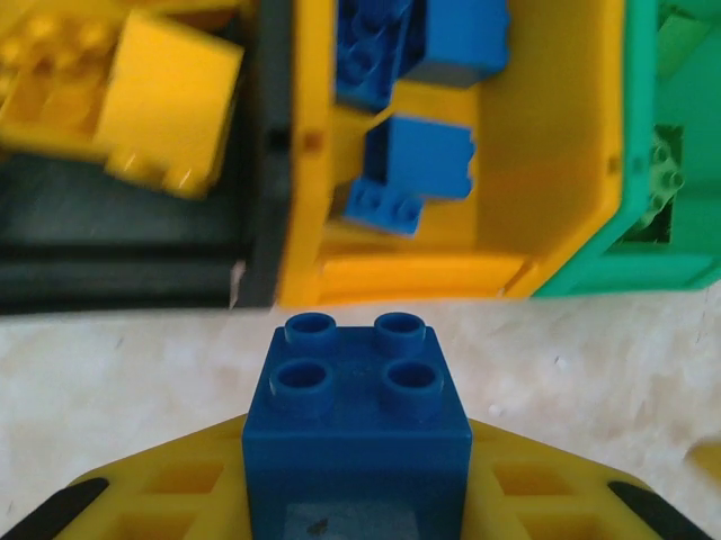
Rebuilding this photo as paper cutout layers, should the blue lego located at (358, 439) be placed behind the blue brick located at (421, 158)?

No.

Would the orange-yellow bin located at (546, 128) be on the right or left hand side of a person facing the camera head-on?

Left.

